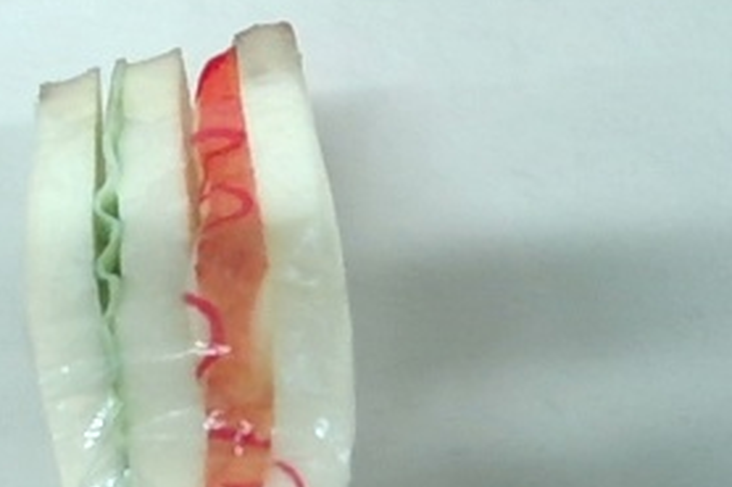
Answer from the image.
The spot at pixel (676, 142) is 0.000m above the work surface.
